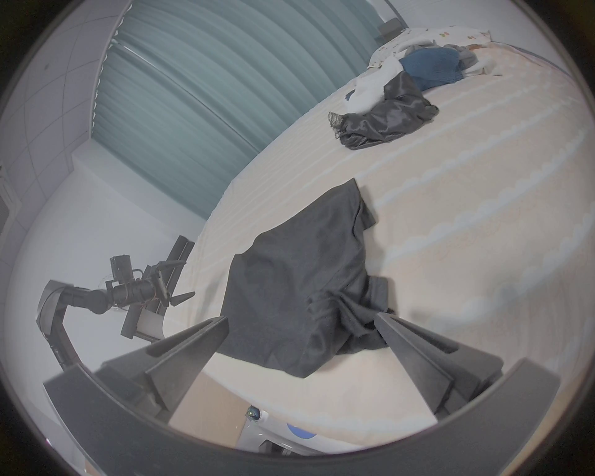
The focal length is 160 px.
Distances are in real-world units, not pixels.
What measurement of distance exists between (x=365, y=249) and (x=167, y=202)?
2887mm

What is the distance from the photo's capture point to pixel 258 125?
4.442 feet

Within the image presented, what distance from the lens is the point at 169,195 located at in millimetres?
2098

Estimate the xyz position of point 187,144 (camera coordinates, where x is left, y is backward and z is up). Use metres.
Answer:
(1.266, -1.477, 1.085)

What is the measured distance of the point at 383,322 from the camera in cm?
8.1

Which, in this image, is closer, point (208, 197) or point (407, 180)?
point (407, 180)

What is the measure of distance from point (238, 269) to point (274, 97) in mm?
1542

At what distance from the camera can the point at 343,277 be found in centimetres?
15.3

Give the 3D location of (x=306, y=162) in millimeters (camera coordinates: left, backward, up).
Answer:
(-27, -426, 214)

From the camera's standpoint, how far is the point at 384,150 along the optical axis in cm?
23.3

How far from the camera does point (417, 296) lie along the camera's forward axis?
0.112 metres

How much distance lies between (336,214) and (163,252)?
9.562ft

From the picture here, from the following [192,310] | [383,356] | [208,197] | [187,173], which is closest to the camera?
[383,356]

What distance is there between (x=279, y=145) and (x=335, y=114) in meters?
0.680

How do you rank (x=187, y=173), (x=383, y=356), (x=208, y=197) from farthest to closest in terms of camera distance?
(x=208, y=197)
(x=187, y=173)
(x=383, y=356)

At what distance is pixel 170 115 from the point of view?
3.829 feet

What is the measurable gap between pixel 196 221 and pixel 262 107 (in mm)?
2014

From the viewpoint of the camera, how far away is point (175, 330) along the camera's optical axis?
1.585 ft

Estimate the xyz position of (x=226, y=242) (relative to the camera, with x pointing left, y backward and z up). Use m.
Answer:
(0.249, -0.539, -0.015)

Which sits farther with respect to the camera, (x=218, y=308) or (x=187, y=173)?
(x=187, y=173)

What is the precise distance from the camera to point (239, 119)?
129.4 centimetres

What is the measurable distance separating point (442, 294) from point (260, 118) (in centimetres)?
175.3

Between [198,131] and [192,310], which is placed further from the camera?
[198,131]
